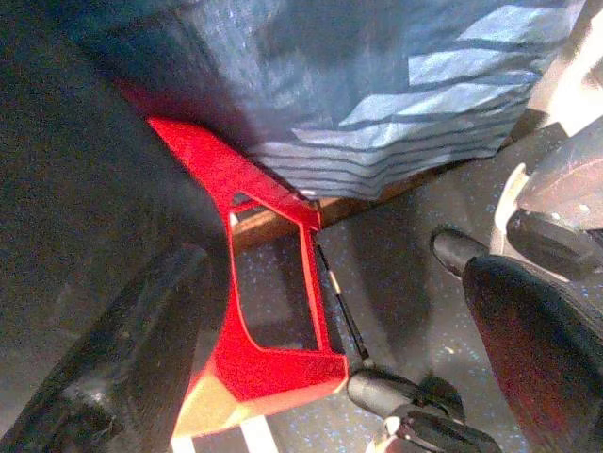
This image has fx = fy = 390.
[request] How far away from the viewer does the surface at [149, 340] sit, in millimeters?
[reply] 64mm
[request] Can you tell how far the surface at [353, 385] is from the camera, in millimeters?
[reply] 595mm
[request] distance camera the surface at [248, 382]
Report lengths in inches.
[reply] 11in
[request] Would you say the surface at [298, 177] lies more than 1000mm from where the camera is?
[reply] no
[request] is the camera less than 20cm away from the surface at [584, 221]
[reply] no
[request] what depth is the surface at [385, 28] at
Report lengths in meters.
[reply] 0.28m
